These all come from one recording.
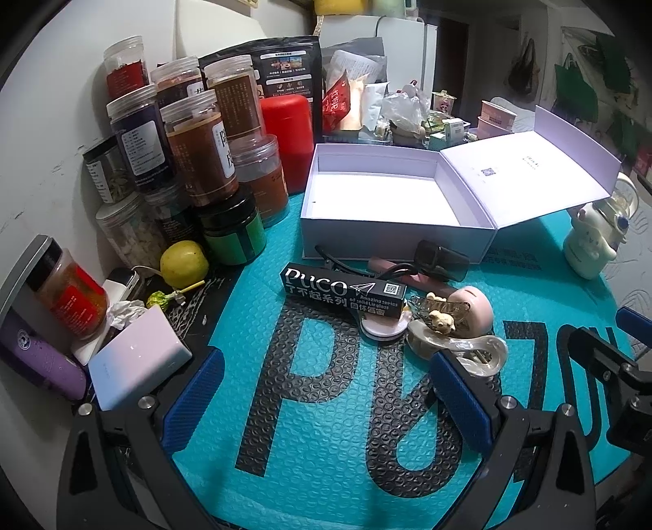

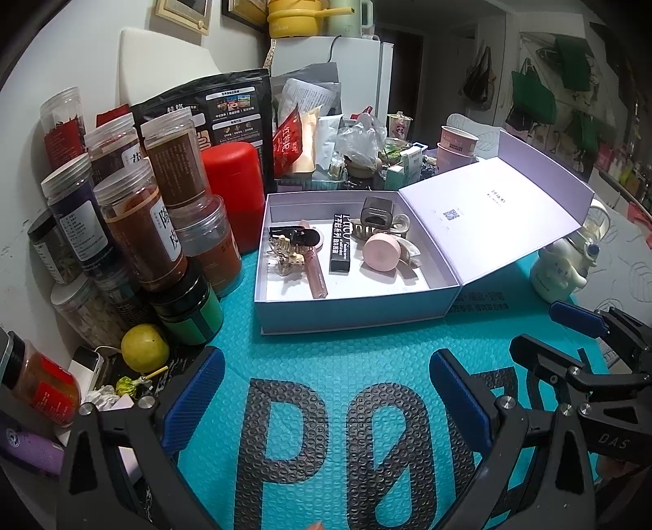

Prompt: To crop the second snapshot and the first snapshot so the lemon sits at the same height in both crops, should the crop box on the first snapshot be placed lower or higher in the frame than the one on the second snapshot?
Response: higher

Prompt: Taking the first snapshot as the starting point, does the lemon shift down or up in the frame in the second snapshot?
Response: down

